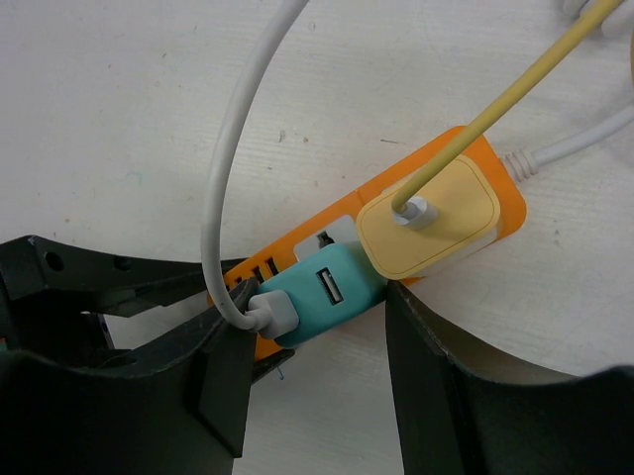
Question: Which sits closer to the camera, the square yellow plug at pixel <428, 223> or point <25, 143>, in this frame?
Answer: the square yellow plug at pixel <428, 223>

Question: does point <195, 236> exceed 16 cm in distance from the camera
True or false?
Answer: true

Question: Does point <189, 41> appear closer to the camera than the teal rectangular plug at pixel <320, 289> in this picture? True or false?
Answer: false

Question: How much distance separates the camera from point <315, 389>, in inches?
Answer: 9 in

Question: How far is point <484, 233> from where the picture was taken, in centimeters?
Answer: 12 cm

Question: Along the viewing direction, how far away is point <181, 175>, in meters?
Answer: 0.25 m

